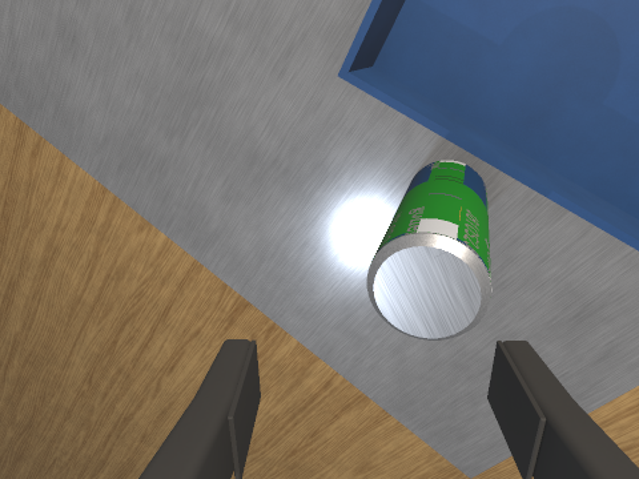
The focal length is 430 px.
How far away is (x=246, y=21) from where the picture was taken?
294mm

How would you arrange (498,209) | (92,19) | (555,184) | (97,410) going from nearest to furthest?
(555,184) → (498,209) → (92,19) → (97,410)

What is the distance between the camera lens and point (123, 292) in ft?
4.50

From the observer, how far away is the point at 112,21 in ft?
1.07

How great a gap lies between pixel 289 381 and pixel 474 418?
99.3 centimetres

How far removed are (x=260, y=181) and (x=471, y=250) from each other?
20.6 cm

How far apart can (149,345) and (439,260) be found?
1436 millimetres

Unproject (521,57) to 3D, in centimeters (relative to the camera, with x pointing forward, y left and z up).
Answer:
(24.7, -11.8, 10.6)

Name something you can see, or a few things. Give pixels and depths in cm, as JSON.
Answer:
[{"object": "can", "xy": [435, 256], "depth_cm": 17.3}, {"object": "bin", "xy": [591, 107], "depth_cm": 24.5}]

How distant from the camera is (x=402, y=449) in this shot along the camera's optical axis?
1258mm

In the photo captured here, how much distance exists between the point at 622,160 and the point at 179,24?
1.001 feet

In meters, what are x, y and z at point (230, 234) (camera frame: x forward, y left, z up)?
(0.371, 0.074, 0.004)

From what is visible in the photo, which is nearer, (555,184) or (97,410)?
(555,184)

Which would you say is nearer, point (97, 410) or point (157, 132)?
point (157, 132)

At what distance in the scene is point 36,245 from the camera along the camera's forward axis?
55.64 inches

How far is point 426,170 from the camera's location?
272mm

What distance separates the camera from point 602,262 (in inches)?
11.03

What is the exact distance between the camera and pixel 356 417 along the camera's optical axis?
126.6cm
